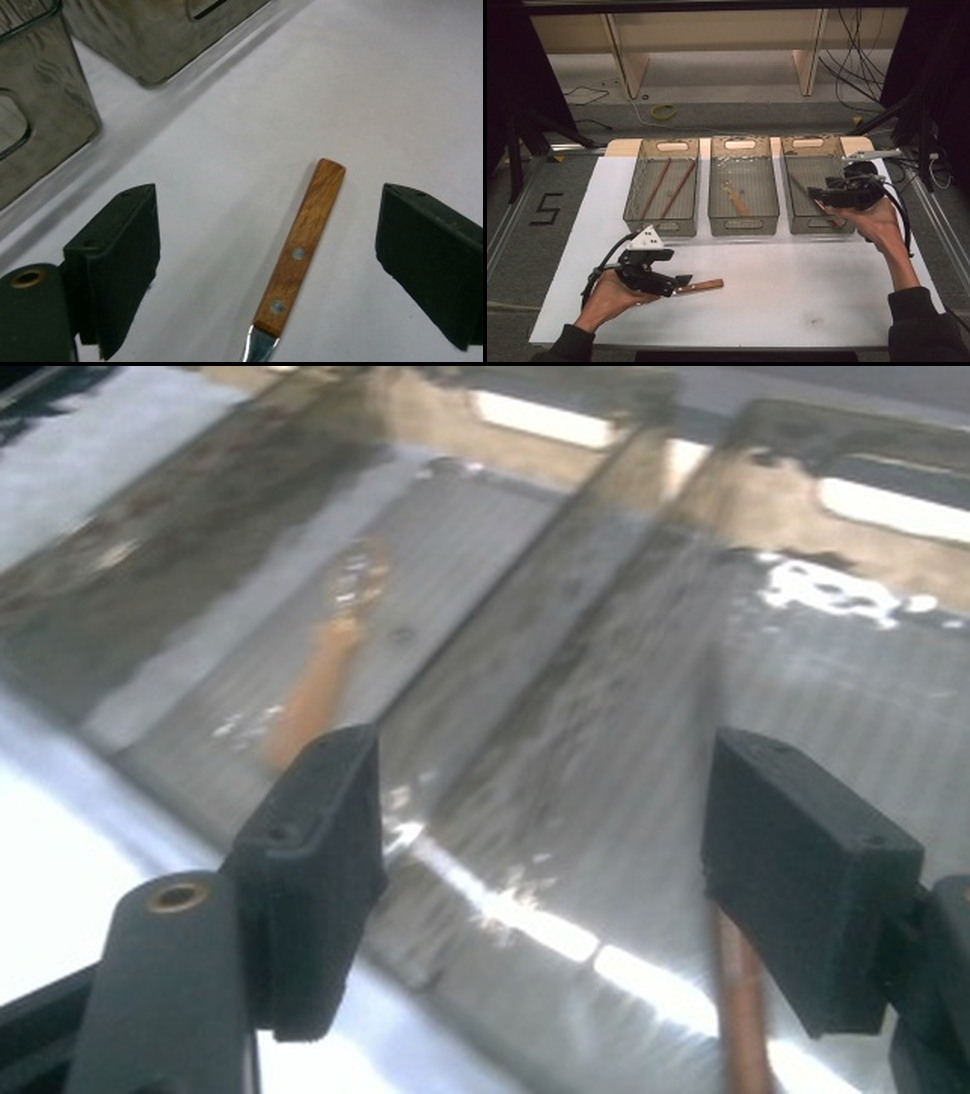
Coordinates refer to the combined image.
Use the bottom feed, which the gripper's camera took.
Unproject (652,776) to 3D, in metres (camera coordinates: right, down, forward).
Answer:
(0.065, 0.018, 0.256)

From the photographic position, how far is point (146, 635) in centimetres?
32.3

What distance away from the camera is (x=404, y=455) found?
392 mm

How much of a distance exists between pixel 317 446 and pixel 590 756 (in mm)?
236

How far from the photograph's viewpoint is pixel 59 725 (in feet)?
1.037

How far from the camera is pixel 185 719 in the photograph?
0.307 metres

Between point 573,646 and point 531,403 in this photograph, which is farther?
point 531,403

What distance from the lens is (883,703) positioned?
0.853 feet

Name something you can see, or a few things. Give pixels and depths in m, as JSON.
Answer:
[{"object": "slim brown-handled utensil", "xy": [734, 1004], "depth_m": 0.205}, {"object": "wooden-handled utensil", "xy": [320, 677], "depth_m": 0.302}]

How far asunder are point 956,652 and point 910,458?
3.17 inches

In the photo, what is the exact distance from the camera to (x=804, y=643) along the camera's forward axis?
281 mm

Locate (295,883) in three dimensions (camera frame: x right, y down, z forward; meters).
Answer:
(-0.019, 0.016, 0.067)

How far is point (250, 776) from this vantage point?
0.283 metres

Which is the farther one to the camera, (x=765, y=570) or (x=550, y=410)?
(x=550, y=410)

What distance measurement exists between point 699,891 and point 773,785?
160mm

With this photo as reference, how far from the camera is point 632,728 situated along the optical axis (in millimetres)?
269

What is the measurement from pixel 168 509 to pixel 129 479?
0.560 feet

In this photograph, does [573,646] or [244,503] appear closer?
[573,646]
